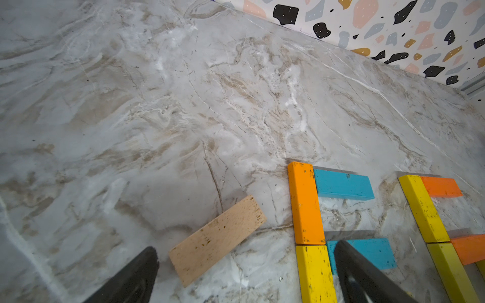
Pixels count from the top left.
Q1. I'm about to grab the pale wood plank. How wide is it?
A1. 3.0cm.

